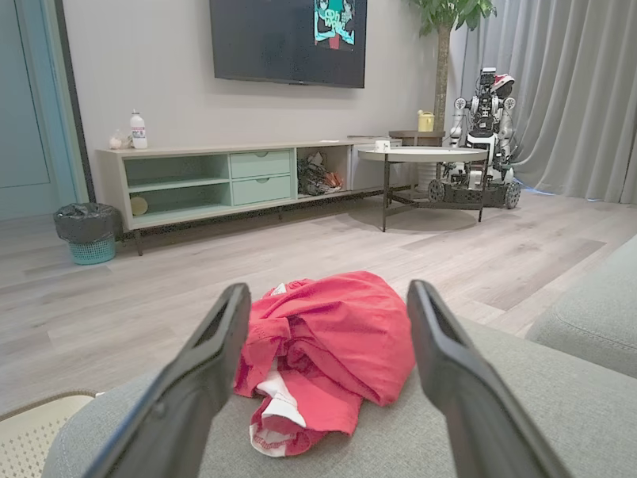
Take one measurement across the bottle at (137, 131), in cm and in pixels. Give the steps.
Actual size ~ 19.2 cm
Endpoints: (135, 110), (140, 148)
Size in pixels = sqrt((140 - 135)**2 + (148 - 110)**2) = 38 px
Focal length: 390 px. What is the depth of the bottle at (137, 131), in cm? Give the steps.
Distance = focal length * actual size / size in pixels = 390 * 19.2 / 38 = 197.1 cm
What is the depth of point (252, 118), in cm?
255.0
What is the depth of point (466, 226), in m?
2.483
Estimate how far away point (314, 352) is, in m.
0.378
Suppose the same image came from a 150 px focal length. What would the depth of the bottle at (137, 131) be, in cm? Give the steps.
Distance = focal length * actual size / size in pixels = 150 * 19.2 / 38 = 75.8 cm
